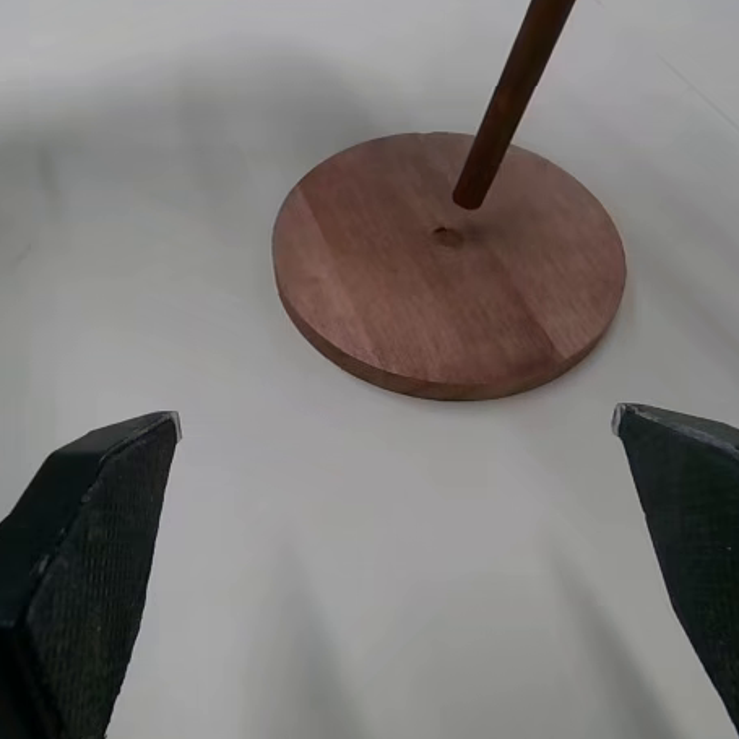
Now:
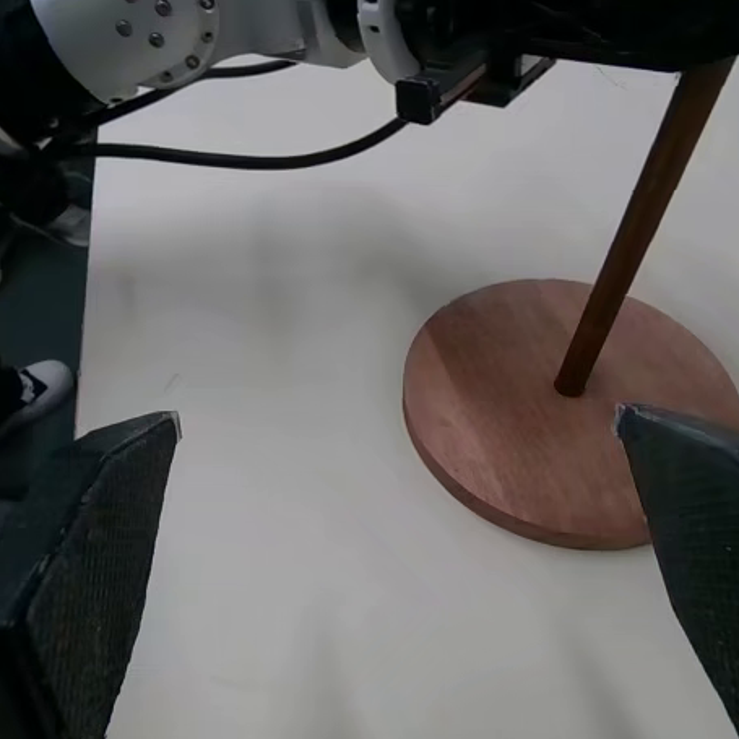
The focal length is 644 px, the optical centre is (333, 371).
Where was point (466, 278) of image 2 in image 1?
[348, 136]
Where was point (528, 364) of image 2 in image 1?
[406, 218]
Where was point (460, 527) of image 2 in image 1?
[329, 386]
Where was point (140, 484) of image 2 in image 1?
on the gripper
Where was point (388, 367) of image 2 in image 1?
[260, 230]
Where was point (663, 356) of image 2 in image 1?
[547, 205]
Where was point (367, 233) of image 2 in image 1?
[243, 92]
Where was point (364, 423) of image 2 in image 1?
[231, 287]
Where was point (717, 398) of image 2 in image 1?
[599, 244]
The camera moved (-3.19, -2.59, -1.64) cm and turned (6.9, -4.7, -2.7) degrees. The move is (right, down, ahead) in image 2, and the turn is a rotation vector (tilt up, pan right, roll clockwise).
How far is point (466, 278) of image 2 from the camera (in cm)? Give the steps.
Same point in image 1: (348, 136)
Lens distortion: small
Without the rotation = (348, 136) rotated by (-6.9, 4.7, 2.7) degrees = (409, 222)
Parallax in x = 409 - 466 = -57 px
Pixels from centre = 409 - 333 = 76 px
Depth = (focal length * move right - pixels from centre * move ahead) / parallax = (644 * (-3.19) - 76 * (-1.64)) / (-57) = (-2054.36 - (-124.64)) / (-57) = -1929.72 / (-57) = 33.9 cm
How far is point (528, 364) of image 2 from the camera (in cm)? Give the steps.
Same point in image 1: (406, 218)
Lens distortion: small
Without the rotation = (406, 218) rotated by (-6.9, 4.7, 2.7) degrees = (463, 301)
Parallax in x = 463 - 528 = -65 px
Pixels from centre = 463 - 333 = 130 px
Depth = (focal length * move right - pixels from centre * move ahead) / parallax = (644 * (-3.19) - 130 * (-1.64)) / (-65) = (-2054.36 - (-213.2)) / (-65) = -1841.16 / (-65) = 28.3 cm
